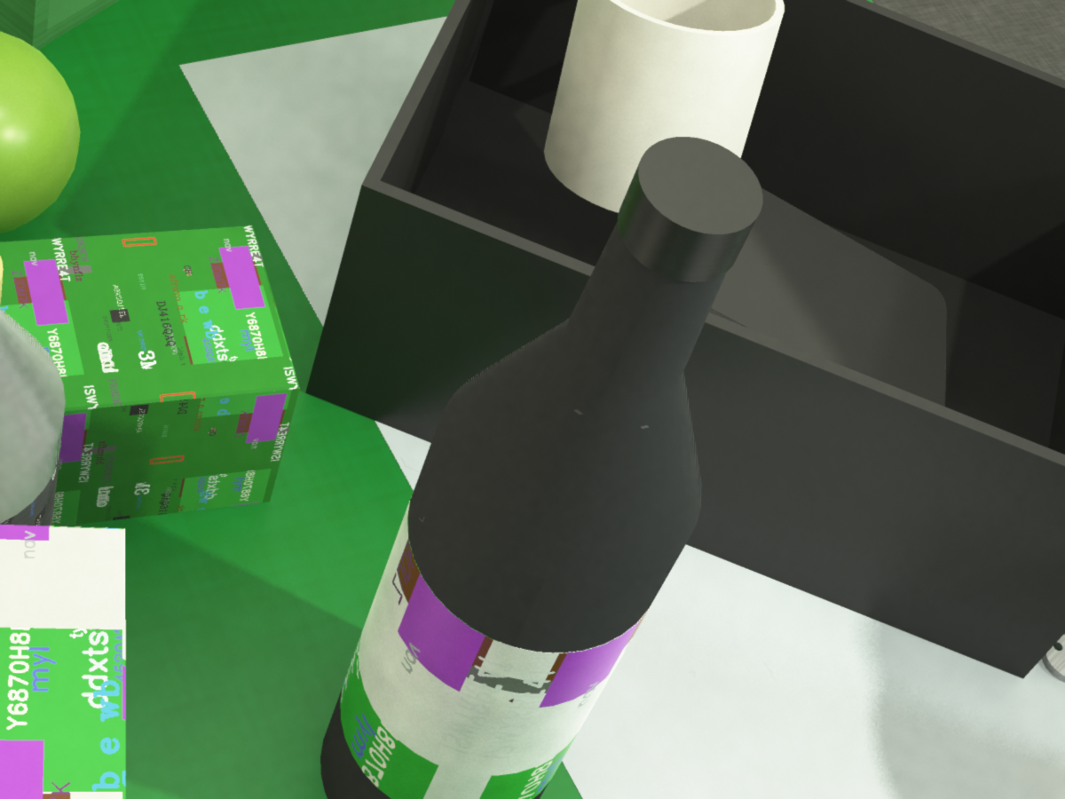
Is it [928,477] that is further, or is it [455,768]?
[928,477]

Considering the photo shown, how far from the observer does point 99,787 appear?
0.479 meters

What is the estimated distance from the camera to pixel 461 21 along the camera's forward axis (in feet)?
2.447

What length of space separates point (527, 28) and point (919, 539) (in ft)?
0.942

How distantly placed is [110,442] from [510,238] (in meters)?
0.152

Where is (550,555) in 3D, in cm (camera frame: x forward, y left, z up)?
(51.9, -0.5, -4.1)

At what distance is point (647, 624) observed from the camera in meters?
0.748

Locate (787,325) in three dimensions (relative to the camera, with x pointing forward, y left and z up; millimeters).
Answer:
(789, -101, 29)

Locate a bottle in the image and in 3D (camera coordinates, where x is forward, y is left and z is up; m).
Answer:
(546, 513), at (0.514, -0.004, -0.029)

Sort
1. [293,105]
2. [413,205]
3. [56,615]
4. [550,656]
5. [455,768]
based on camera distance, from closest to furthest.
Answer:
[56,615], [550,656], [455,768], [413,205], [293,105]

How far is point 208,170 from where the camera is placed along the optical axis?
82.8 centimetres

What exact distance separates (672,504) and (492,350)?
209mm

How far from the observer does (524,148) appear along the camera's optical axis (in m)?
0.877

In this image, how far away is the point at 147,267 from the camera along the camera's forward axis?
0.697 m

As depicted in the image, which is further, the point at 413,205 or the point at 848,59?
the point at 848,59

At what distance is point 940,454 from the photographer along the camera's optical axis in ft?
2.285

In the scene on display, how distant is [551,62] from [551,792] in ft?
1.098

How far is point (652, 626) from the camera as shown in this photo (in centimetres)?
74.8
